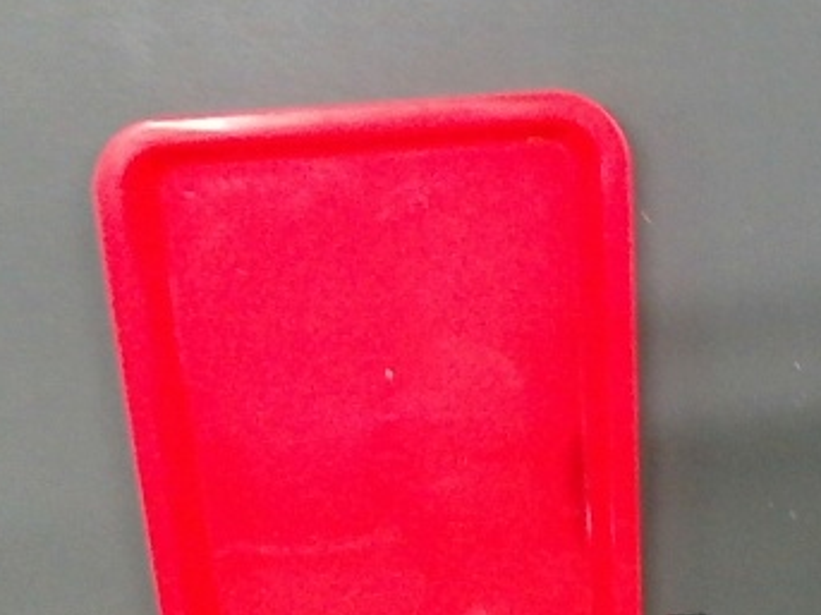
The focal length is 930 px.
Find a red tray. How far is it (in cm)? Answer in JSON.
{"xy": [376, 391], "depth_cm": 50.4}
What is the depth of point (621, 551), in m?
0.496
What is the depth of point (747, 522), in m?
0.516
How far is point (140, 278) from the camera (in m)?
0.473
